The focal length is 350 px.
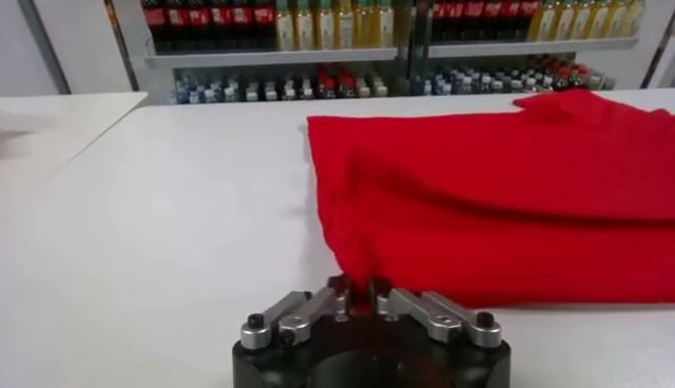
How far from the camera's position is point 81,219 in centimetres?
30.4

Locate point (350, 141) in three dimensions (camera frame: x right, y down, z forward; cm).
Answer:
(1.5, -6.8, 41.1)

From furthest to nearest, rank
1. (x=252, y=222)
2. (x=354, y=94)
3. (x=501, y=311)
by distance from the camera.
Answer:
(x=354, y=94)
(x=252, y=222)
(x=501, y=311)

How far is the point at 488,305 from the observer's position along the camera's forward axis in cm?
22.4

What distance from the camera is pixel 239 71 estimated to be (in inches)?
57.72

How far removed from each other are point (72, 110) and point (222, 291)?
48.5 cm

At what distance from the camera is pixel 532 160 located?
380mm

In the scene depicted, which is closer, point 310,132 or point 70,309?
point 70,309

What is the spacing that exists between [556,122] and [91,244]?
0.55 m

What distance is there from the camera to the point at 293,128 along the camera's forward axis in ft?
1.52

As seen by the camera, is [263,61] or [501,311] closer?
[501,311]

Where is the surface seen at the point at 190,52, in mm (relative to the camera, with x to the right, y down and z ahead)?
(-508, -507, 1191)

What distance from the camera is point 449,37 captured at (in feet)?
4.24

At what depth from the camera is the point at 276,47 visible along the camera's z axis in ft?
4.04

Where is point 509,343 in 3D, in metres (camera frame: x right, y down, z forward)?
(0.101, 0.084, 0.203)

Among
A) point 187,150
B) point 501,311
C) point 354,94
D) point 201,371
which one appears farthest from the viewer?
point 354,94

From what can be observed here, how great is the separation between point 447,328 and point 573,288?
4.78 inches

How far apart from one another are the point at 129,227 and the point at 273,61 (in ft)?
3.46

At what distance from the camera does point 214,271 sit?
9.93 inches

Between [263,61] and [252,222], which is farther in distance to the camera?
[263,61]

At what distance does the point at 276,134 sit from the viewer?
44.9cm

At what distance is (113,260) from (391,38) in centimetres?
122.7

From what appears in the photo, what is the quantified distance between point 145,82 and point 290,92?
50.3 cm
